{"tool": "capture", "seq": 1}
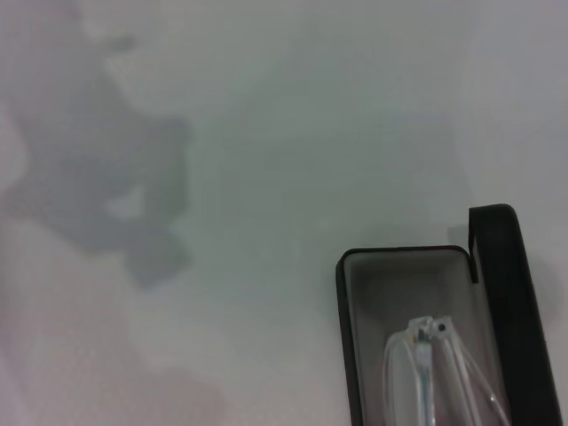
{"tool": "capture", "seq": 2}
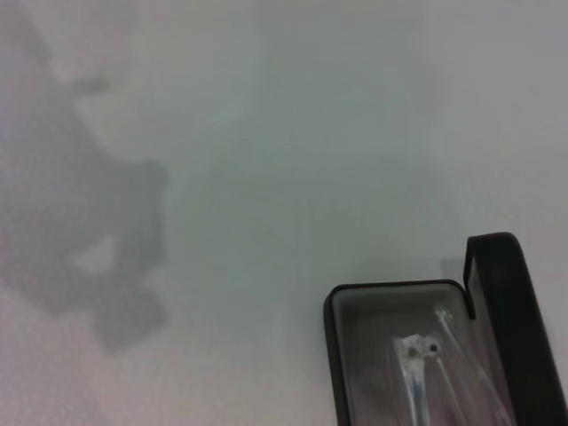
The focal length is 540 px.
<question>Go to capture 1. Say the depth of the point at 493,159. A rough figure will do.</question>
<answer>32 cm</answer>
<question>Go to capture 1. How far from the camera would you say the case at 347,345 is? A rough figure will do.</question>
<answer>26 cm</answer>
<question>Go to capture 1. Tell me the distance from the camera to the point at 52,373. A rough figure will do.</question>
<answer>25 cm</answer>
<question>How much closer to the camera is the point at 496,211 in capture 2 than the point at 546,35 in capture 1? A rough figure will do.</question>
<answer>5 cm</answer>
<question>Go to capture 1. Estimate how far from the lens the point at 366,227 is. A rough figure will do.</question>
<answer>29 cm</answer>
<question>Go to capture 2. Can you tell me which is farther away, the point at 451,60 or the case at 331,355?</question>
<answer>the point at 451,60</answer>
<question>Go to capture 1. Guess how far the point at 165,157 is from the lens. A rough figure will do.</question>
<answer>29 cm</answer>
